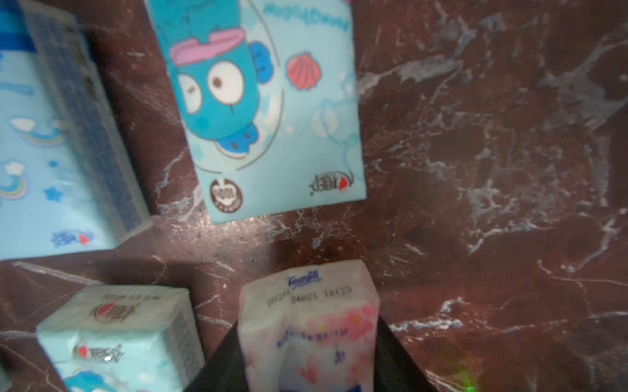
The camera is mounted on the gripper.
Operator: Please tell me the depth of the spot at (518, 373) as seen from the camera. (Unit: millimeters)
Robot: About 131 mm from the camera.
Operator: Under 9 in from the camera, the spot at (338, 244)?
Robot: yes
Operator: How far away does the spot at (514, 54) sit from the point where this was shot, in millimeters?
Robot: Depth: 78 mm.
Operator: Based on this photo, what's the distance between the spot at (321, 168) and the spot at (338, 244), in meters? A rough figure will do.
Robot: Just about 0.05 m.
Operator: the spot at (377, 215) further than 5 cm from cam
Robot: yes
